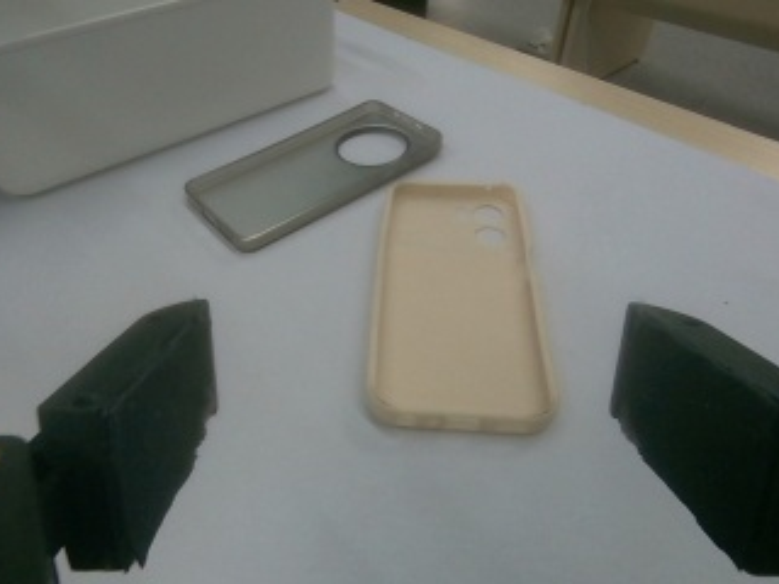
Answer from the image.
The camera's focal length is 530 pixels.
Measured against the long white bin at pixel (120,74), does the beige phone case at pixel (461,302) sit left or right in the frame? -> Right
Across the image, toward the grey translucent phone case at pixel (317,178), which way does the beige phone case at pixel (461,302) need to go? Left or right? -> Left
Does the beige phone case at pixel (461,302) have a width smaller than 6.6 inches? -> Yes
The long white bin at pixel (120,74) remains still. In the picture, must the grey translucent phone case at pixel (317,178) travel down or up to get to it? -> Up
